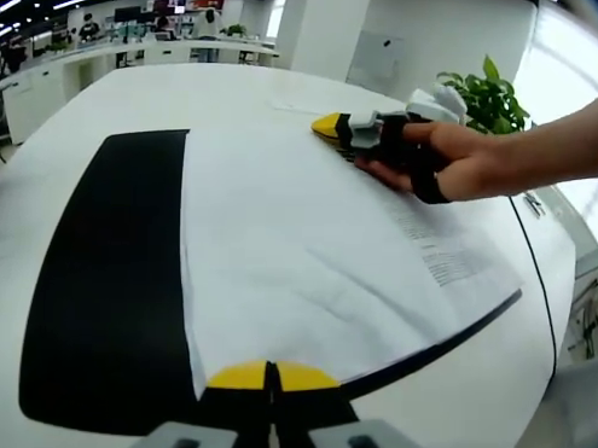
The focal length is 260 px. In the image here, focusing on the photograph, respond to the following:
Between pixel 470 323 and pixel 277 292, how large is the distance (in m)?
0.161

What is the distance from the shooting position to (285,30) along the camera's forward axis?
2312 mm

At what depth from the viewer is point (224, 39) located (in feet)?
11.854

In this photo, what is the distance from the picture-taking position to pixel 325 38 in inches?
89.45

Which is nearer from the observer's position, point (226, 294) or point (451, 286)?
point (226, 294)

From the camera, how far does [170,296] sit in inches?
5.06

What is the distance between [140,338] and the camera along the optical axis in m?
0.104

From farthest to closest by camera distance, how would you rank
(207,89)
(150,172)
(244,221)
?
(207,89), (150,172), (244,221)

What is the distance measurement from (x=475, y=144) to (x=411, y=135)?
0.236ft

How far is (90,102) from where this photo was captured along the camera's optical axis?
0.346 m

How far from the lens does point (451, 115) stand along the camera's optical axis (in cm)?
23.3

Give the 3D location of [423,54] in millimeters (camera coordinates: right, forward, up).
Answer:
(1463, 2160, 1926)

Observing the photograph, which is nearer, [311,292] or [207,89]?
[311,292]

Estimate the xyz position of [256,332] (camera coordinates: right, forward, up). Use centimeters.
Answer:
(-2.2, 12.5, -5.8)

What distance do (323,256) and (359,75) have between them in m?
3.682

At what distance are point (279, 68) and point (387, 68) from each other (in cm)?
134.4

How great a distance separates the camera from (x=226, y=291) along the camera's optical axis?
13.9cm

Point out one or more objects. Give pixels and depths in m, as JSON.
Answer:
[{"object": "white page", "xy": [290, 233], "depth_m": 0.188}]
